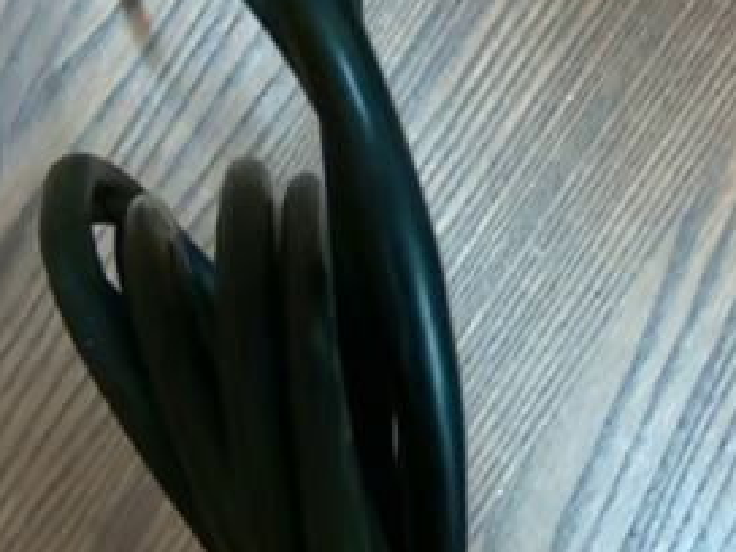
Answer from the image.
Q: camera to the spot at x=704, y=510 distance pls
(Unit: cm) No need to be exact. Return JSON.
A: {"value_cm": 25}
Q: What is the true 3D distance from the spot at x=599, y=169 to the spot at x=247, y=320? (Unit: cm) No need to be exact. Return JSON.
A: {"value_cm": 18}
Q: How far does the camera sit from the spot at x=480, y=412? (Unit: cm) No need to be exact. Return JSON.
A: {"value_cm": 24}
Q: For this image, determine the depth of the spot at x=247, y=320. (Unit: cm) No need to be exact. Return JSON.
A: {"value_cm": 8}
Q: How far would I have to move to get from the spot at x=423, y=169 to the spot at x=710, y=428 in a straight line? (Unit: cm) No need to be exact. Return JSON.
A: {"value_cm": 11}
